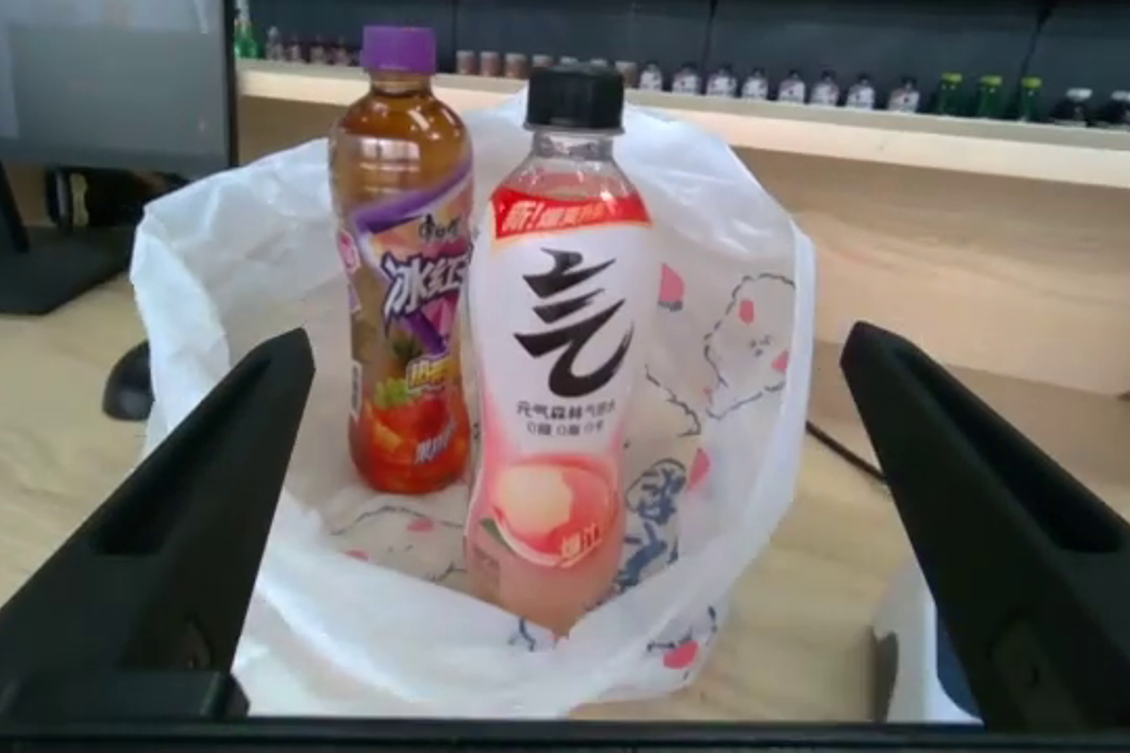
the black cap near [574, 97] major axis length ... 3.0 centimetres
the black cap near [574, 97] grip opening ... 1.9 centimetres
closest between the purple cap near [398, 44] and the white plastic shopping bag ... the white plastic shopping bag
